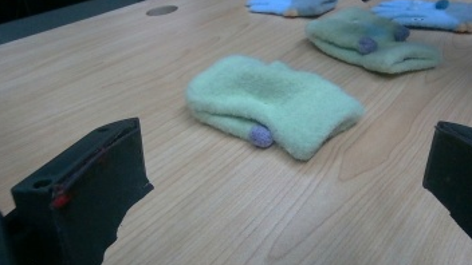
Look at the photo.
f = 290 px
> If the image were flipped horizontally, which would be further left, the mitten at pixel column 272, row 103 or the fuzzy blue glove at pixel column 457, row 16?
the fuzzy blue glove
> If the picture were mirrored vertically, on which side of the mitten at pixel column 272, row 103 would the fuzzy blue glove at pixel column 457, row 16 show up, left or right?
right
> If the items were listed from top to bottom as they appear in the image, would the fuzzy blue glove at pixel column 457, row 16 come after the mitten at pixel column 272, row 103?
no
